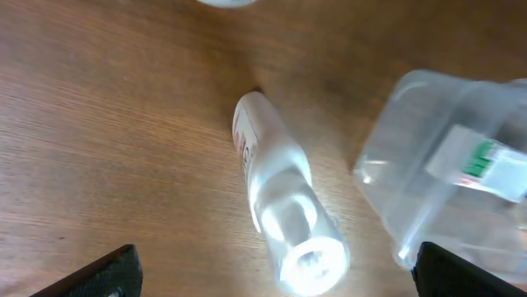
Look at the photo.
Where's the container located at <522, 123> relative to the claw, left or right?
Right.

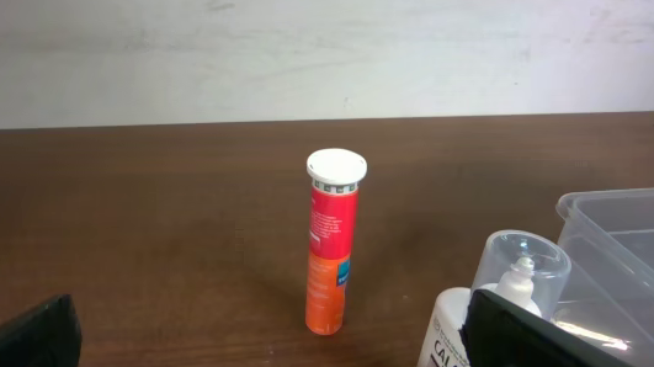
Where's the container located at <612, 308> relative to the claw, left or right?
Right.

